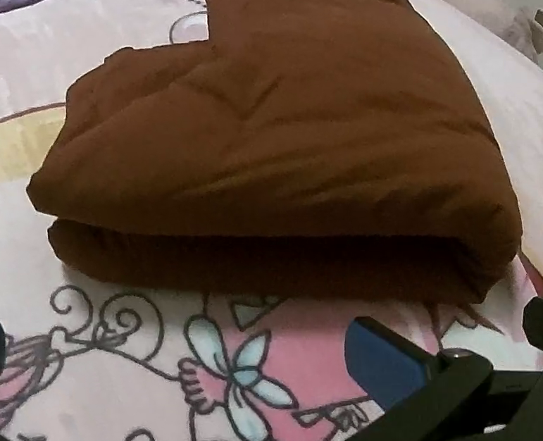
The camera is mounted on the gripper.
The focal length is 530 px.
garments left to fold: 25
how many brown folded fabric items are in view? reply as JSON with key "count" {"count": 1}
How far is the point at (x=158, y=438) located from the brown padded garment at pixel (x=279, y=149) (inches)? 5.9 inches
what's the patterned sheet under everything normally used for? It's normally used to cover a bed or mattress so there's a clean, soft surface to lie on.
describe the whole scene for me A folded brown fabric item, possibly clothing, lies on a white and pink sheet printed with flowers and dark swirls. Black gripper parts show at the lower right, with a blue piece next to them.
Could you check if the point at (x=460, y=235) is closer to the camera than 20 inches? yes
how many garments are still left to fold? There are 25 garments left to fold.
